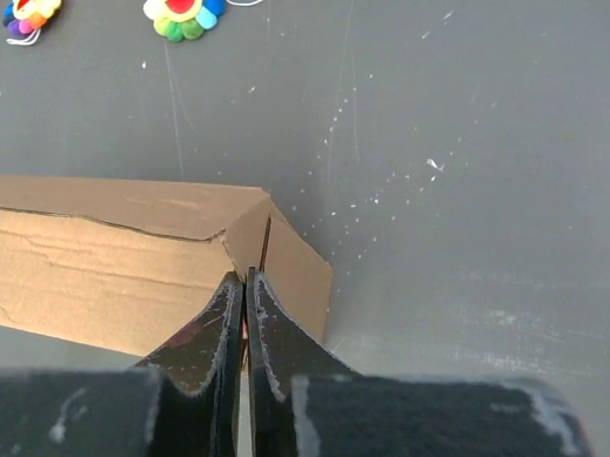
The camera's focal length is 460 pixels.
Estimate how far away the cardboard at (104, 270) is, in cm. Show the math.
Real span ≈ 6.9 cm
Opposite edges: (102, 347), (108, 180)
Span in pixels = √((108 - 102)² + (347 - 180)²) = 167 px
Distance from the camera = focal length × real span / span in pixels = 460 × 6.9 / 167 = 19.0 cm
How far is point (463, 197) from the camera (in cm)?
32.8
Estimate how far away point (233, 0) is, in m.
0.41
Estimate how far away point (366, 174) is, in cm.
35.1
